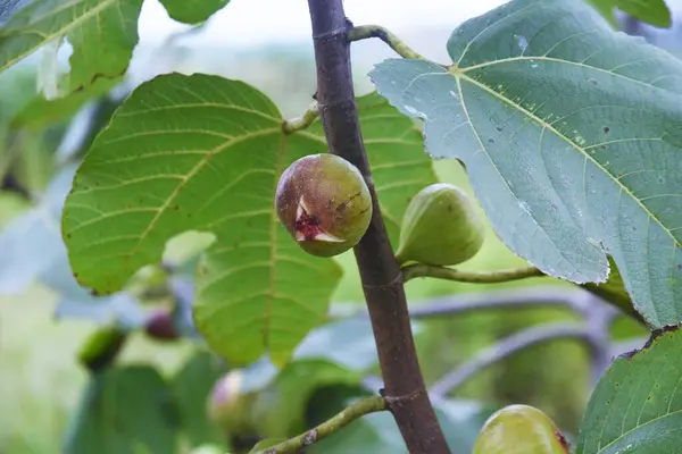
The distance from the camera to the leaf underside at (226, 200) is 608 mm.
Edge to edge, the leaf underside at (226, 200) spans 165 mm.
